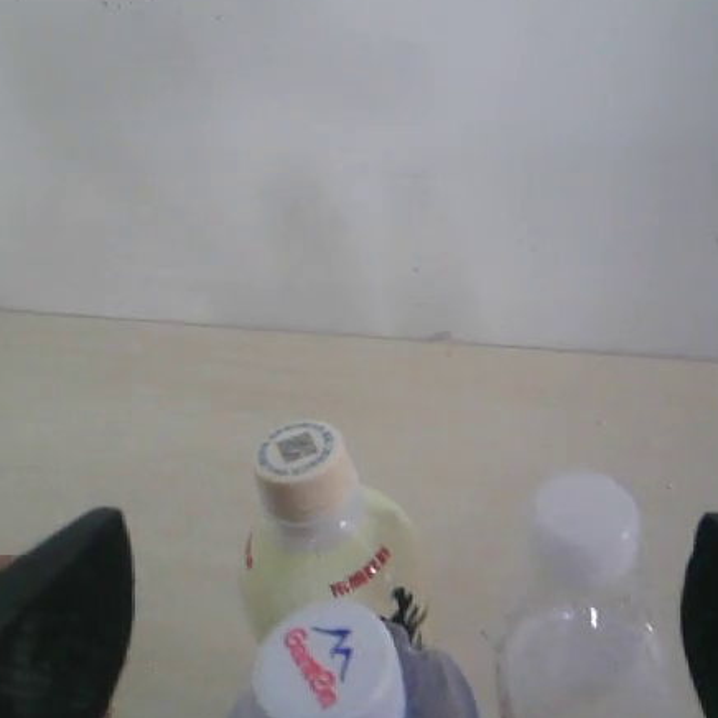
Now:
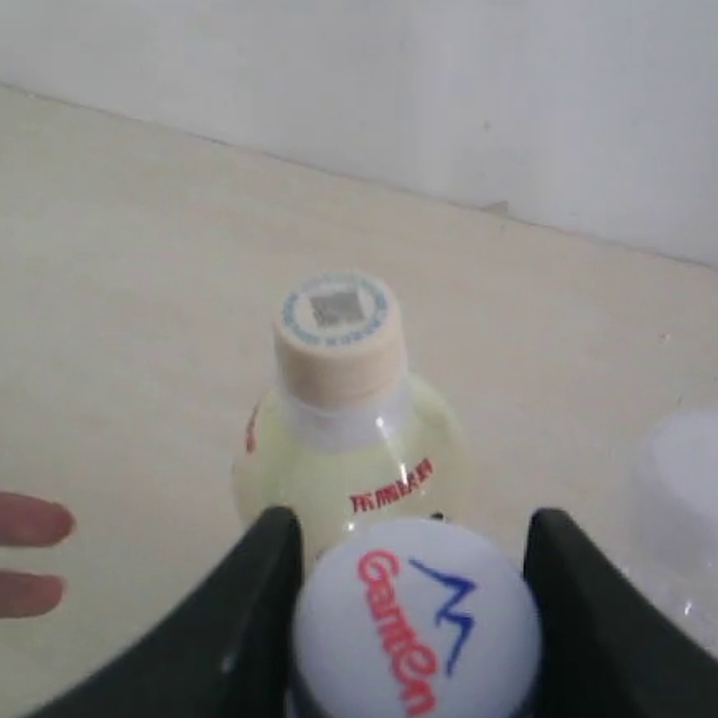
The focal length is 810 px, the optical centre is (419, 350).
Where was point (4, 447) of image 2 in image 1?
hidden
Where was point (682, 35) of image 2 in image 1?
[557, 174]
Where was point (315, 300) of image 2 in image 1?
[280, 444]
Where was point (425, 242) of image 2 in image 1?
[383, 377]
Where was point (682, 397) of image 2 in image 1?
[624, 470]
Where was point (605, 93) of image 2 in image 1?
[507, 228]
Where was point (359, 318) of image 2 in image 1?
[314, 451]
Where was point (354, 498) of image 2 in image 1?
[333, 585]
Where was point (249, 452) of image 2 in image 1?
[249, 567]
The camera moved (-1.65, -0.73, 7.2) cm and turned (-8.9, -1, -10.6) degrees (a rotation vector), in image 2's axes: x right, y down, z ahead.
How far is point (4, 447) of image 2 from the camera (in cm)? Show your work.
Match in image 1: hidden, so can't triangulate
Depth ≈ 44.5 cm
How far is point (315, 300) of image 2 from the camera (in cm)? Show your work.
Match in image 1: (280, 444)
Lens distortion: small
With the camera's turn undone = (280, 444) rotated by (8.9, 1, 10.6) degrees = (292, 293)
Parallax in x = 292 − 315 = -23 px
Pixels from centre = 292 − 419 = -127 px
Depth = (focal length × move right − pixels from centre × move ahead) ÷ parallax = (810 × (-1.65) − (-127) × 7.2) ÷ (-23) = (-1336.5 − (-914.4)) ÷ (-23) = -422.1 ÷ (-23) = 18.4 cm
